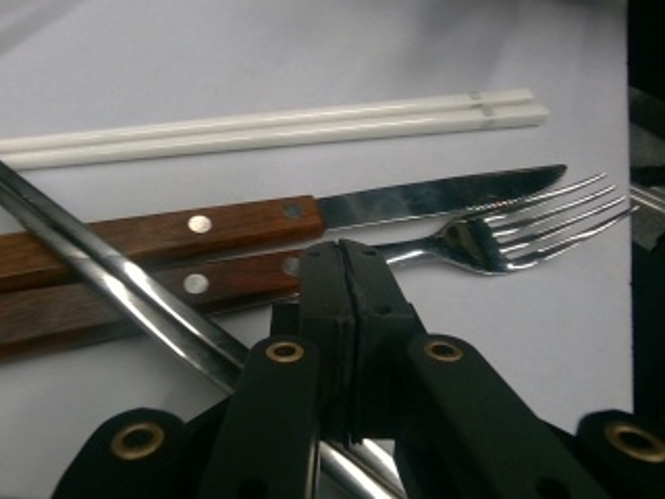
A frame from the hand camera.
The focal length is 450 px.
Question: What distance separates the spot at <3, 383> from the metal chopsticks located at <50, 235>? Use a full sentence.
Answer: distance from the spot at <3, 383> to the metal chopsticks located at <50, 235> is roughly 38 millimeters

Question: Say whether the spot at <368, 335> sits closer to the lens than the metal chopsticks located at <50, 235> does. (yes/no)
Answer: yes

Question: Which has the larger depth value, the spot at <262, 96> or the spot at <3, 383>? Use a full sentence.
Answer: Comparing the spot at <262, 96> with the spot at <3, 383>, the object at greater depth is the spot at <262, 96>.

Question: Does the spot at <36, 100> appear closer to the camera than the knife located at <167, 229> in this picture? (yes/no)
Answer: no

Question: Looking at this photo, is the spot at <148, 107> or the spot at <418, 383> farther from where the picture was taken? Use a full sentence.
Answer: Measured from the camera, the farther of the spot at <148, 107> and the spot at <418, 383> is the spot at <148, 107>.

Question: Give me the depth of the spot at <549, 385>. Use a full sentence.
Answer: Relative to the camera, the spot at <549, 385> sits at a depth of 139 millimeters.

